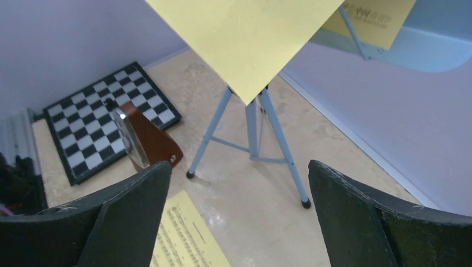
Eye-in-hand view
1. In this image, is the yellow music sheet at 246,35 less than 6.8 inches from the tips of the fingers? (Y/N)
Y
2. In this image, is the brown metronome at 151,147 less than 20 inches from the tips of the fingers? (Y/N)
Y
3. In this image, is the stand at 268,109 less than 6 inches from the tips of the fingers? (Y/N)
N
